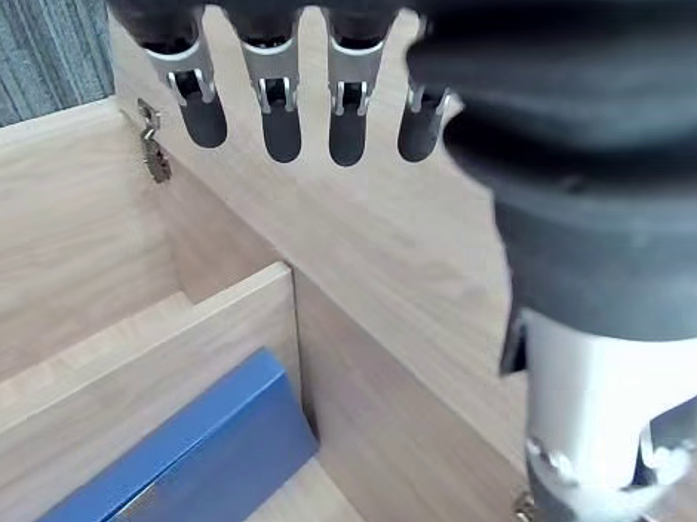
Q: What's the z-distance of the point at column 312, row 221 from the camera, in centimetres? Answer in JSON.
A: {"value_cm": 35.2}
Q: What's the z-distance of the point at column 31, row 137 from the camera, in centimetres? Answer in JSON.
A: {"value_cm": 52.8}
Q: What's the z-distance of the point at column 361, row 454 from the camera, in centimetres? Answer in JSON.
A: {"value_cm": 45.4}
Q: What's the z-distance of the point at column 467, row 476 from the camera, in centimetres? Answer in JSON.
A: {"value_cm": 33.0}
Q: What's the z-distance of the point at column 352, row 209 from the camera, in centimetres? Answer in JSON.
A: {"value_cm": 31.3}
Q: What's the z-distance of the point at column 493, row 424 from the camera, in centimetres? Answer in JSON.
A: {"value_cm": 28.8}
